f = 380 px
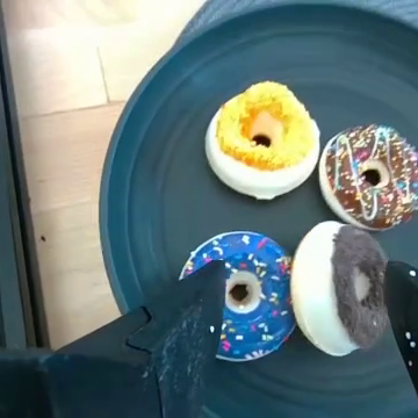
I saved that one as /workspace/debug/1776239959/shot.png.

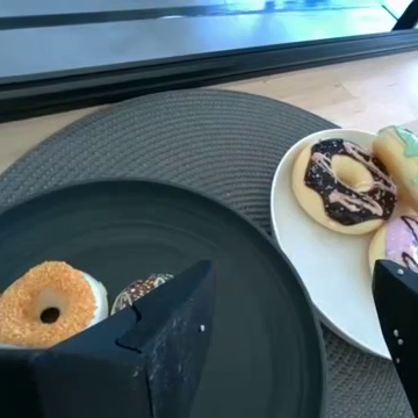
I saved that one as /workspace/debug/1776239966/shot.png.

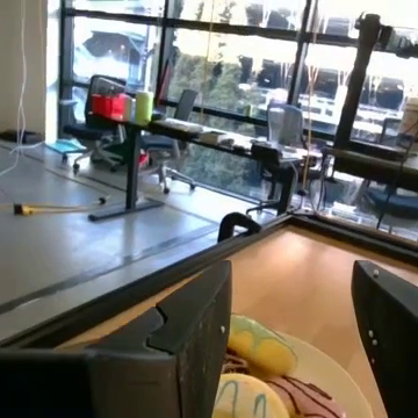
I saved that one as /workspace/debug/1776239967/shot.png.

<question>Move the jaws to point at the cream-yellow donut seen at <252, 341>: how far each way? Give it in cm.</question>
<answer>You'd go 1.8 centimetres to the left and 15.2 centimetres down.</answer>
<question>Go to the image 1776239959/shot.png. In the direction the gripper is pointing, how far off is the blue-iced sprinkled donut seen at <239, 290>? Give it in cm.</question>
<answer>Roughly 2.1 centimetres ahead of the tips.</answer>
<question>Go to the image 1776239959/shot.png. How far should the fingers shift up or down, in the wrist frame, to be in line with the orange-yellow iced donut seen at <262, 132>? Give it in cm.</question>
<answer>Target offset 3.2 centimetres up.</answer>
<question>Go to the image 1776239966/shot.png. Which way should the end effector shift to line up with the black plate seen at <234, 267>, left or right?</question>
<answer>Left for the black plate seen at <234, 267>.</answer>
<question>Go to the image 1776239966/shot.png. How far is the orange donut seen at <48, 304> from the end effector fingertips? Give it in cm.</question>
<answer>The orange donut seen at <48, 304> is 13.1 centimetres away.</answer>
